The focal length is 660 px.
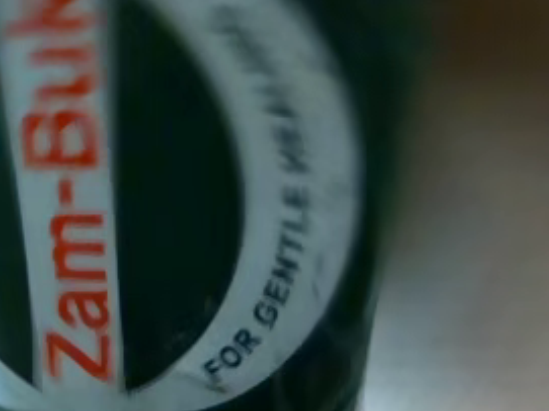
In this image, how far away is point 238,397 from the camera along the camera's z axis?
0.074m

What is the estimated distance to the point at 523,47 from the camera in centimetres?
8.5

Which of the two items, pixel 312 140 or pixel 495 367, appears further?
pixel 495 367

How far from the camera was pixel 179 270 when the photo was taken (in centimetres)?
6.7

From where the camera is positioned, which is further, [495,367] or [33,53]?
[495,367]

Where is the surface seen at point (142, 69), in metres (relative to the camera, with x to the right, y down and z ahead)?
(-0.012, -0.013, 0.060)

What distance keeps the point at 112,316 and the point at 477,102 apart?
0.052 meters

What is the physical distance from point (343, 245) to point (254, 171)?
1.3cm

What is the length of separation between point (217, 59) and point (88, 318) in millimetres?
30

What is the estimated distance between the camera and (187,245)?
0.066 m

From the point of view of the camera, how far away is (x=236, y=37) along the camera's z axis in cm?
6.1

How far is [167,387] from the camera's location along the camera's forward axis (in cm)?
7.2

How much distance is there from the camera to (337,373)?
7.5 centimetres

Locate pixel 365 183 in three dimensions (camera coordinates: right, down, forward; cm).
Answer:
(0.9, -0.2, 6.8)

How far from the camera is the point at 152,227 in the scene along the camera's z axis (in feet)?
0.215

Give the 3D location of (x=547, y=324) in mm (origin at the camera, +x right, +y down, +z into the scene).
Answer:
(38, 17, 101)

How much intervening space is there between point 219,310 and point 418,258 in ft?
0.121

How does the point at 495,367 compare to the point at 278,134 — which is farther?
the point at 495,367

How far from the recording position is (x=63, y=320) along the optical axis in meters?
0.068

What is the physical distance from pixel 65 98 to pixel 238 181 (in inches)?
0.72
